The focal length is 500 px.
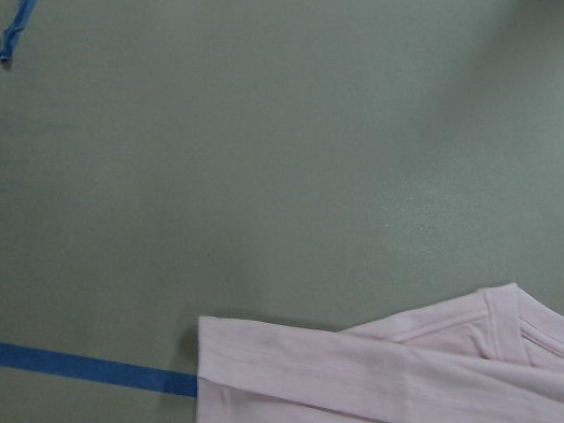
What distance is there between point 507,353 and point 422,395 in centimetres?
6.0

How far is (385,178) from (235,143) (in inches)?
3.69

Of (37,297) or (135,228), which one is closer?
(37,297)

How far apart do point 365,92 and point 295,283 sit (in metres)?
0.137

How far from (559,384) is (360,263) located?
134 millimetres

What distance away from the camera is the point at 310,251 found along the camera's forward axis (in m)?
0.279

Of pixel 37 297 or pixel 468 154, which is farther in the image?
pixel 468 154

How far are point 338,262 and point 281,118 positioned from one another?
94mm

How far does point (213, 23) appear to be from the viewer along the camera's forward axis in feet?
1.049

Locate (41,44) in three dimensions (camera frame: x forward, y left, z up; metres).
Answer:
(0.291, 0.137, 0.095)

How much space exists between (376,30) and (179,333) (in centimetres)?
23.9

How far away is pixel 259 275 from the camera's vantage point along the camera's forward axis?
0.269 metres

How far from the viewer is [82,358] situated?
0.238 m

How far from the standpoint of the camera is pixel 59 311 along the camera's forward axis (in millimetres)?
243

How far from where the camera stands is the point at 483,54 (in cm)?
35.8

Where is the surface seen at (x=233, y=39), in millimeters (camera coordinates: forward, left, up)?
(319, 31, 109)

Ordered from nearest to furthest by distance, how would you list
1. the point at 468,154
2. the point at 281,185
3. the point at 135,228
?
the point at 135,228
the point at 281,185
the point at 468,154

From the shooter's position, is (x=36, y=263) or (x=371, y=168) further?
(x=371, y=168)

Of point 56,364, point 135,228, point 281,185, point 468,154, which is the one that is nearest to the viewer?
point 56,364

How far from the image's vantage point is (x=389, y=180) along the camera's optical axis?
12.00 inches

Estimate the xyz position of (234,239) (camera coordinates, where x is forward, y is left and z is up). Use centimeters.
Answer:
(27.3, 2.6, -1.5)

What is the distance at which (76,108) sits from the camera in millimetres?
282

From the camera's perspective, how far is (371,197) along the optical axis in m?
0.298
